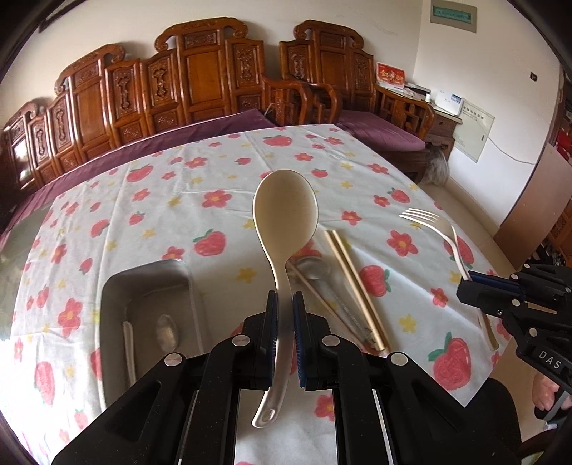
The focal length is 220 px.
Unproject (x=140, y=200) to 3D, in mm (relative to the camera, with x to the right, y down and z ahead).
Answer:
(-303, -90, 380)

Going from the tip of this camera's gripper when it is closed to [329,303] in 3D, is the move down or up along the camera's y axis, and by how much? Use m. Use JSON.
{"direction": "down", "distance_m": 0.038}

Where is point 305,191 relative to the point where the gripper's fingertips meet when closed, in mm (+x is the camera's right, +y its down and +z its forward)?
(15, -73, 27)

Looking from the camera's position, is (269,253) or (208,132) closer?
(269,253)

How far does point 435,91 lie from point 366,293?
192.4cm

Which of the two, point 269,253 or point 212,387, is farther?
point 269,253

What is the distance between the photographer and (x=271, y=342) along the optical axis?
83mm

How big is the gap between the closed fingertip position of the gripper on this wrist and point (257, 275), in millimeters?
155

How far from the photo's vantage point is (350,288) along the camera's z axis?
273 mm

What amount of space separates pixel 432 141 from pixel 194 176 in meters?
1.53

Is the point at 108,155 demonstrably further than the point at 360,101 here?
No

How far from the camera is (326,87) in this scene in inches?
27.69

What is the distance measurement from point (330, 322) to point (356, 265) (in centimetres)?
9.5

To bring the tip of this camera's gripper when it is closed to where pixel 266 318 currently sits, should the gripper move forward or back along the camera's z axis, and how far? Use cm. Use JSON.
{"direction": "back", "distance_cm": 3.5}

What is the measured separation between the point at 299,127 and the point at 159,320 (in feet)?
2.15

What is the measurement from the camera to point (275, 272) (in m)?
0.13

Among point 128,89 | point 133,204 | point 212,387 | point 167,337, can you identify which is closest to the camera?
point 212,387

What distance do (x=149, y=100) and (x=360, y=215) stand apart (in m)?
1.22

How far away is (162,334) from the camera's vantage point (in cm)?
20.7

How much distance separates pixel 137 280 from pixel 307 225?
21.7cm

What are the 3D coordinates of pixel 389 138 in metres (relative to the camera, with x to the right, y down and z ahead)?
(0.494, -0.502, 0.881)

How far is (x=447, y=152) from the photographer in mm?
1281

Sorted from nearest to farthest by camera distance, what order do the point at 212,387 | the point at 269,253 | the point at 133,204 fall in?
1. the point at 212,387
2. the point at 269,253
3. the point at 133,204

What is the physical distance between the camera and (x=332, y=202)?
0.39 m

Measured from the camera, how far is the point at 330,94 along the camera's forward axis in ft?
2.30

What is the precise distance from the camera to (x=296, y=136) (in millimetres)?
582

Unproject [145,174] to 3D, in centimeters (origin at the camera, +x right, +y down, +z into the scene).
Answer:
(-35.0, -17.3, 44.8)
